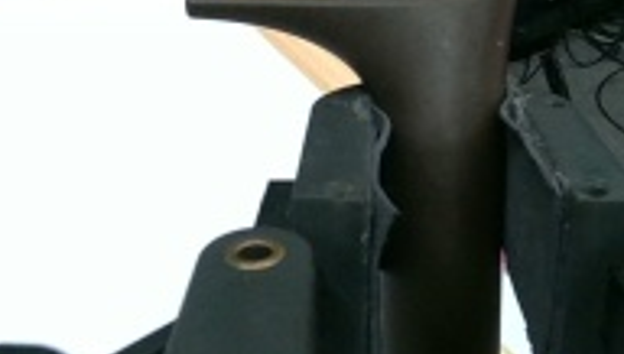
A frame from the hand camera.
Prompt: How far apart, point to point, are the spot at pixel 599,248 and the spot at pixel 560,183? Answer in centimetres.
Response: Somewhere around 0.8 cm.

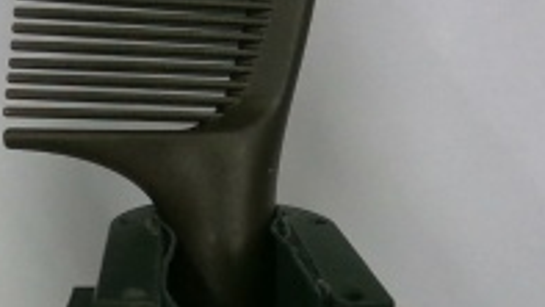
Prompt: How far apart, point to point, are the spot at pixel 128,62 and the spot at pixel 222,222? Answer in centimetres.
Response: Somewhere around 3.0 cm.

